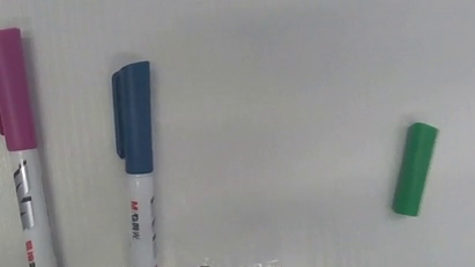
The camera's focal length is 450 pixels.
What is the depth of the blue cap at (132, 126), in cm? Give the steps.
Physical size ≈ 4.0 cm
Edge pixels: (130, 64), (134, 174)
Size in the image = sqrt((134 - 130)^2 + (174 - 64)^2) = 110 px
Depth = focal length * physical size / size in the image = 450 * 4.0 / 110 = 16.4 cm
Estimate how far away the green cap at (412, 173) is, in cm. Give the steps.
Physical size ≈ 4.1 cm
Edge pixels: (403, 213), (424, 123)
Size in the image = sqrt((424 - 403)^2 + (213 - 123)^2) = 92 px
Depth = focal length * physical size / size in the image = 450 * 4.1 / 92 = 20.1 cm
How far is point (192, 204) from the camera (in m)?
0.19
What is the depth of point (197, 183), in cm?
18.6
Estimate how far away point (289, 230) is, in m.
0.20
